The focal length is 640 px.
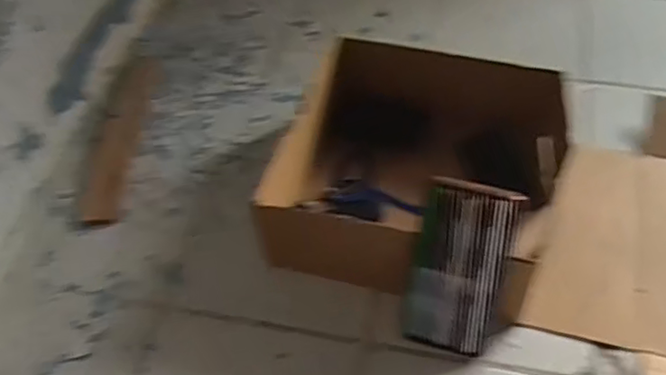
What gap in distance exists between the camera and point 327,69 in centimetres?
70.2

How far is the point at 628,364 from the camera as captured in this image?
0.568 meters

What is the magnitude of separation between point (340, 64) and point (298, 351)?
31.8 cm

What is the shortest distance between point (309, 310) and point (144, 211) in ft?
0.782

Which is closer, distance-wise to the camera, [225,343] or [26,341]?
[225,343]

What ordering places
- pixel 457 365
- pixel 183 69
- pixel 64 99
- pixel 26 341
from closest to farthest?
pixel 457 365 → pixel 26 341 → pixel 64 99 → pixel 183 69

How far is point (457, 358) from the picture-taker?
57.7 centimetres

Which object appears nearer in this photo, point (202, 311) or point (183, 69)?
point (202, 311)

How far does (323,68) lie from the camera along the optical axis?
70.3 cm

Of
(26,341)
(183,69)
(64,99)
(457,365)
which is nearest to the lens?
(457,365)

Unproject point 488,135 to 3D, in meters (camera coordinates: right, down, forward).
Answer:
(0.179, -0.060, 0.737)

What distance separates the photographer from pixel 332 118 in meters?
0.724

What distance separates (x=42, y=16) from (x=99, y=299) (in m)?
0.313

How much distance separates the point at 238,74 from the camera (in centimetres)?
86.0

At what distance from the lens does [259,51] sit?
2.905 ft

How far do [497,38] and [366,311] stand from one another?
0.480 m

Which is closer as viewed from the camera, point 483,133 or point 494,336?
point 494,336

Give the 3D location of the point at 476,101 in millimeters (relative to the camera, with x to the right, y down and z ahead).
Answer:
(163, -98, 731)

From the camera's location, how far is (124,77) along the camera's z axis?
84.5cm

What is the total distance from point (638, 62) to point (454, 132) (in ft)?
1.134

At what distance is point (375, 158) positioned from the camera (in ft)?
2.420

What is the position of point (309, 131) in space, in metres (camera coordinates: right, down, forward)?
(-0.025, -0.059, 0.671)

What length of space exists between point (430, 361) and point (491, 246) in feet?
0.419
